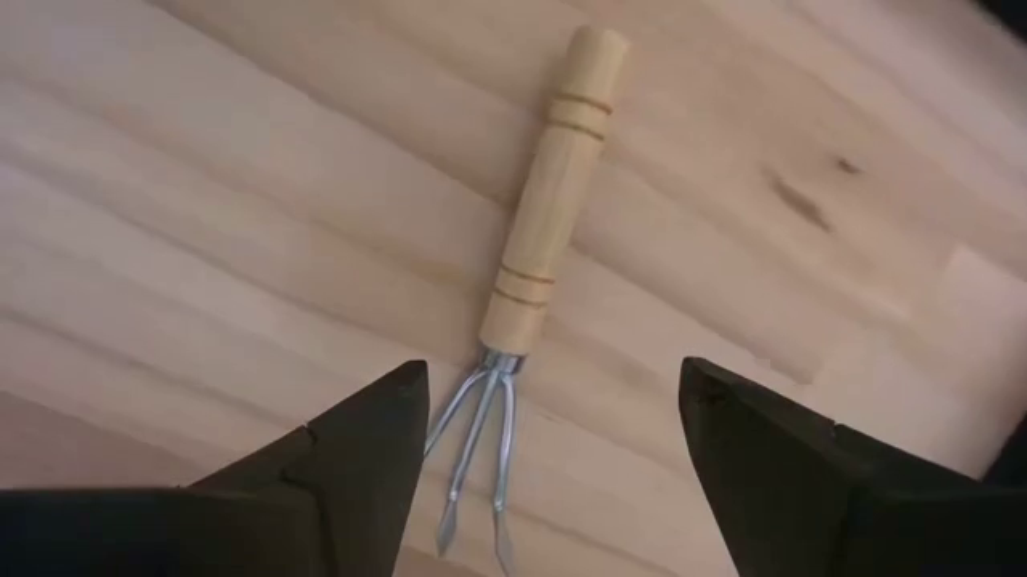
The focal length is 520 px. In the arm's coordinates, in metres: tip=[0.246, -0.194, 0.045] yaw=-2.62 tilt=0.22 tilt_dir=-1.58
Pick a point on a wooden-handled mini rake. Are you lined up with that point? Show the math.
Wooden-handled mini rake: at (568, 151)
Spot straight below the gripper: (523, 323)
Error right in the image: about 0.012 m
Error up in the image: about 0.052 m
Image right, in the arm's axes = (cos(yaw), sin(yaw)) = (cos(-2.62), sin(-2.62)) = (-0.867, -0.498)
Image up, in the arm's axes = (-sin(yaw), cos(yaw)) = (0.498, -0.867)
Move = error right * image right + error up * image up = 0.012 * (-0.867, -0.498) + 0.052 * (0.498, -0.867) = (0.015, -0.051) m
New position = tip + move = (0.246, -0.194) + (0.015, -0.051) = (0.261, -0.245) m
Length of the move = sqrt(0.015^2 + (-0.051)^2) = 0.053 m
Lined up (within 0.02 m)? 0.053 >= 0.02, so no
